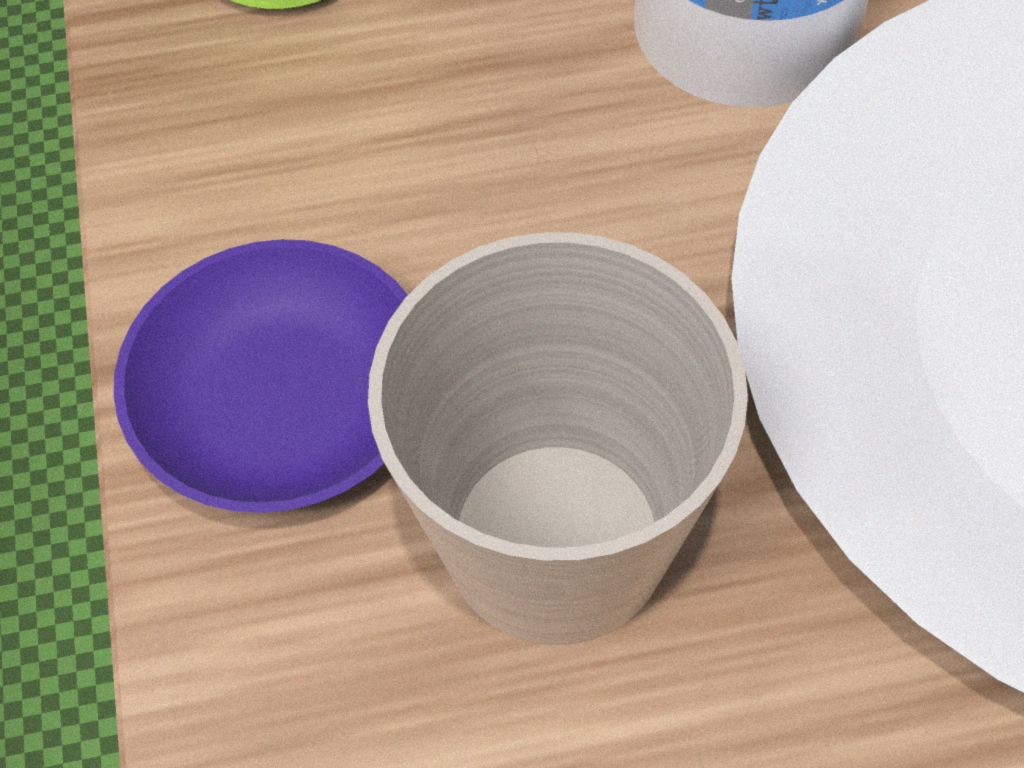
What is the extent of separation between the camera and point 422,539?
424 mm

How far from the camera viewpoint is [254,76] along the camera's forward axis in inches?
20.09

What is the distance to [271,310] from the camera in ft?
1.500

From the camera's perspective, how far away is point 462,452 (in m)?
0.413

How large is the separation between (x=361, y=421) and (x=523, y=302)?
0.252ft

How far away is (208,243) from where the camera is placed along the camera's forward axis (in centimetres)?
47.6

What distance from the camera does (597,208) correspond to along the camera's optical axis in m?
0.480

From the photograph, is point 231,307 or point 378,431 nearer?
point 378,431

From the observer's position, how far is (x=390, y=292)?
44.4 centimetres

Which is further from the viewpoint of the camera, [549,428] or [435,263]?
[435,263]

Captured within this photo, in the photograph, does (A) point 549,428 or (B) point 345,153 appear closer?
(A) point 549,428

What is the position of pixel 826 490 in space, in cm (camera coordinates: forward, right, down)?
(40.5, 8.3, 2.8)

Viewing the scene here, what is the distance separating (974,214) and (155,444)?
0.835ft

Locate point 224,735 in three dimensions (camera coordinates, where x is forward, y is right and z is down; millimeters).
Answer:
(397, -74, 91)

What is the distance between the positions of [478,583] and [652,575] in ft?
0.138

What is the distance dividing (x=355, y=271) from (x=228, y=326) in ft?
0.137

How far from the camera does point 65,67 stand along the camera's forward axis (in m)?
1.398
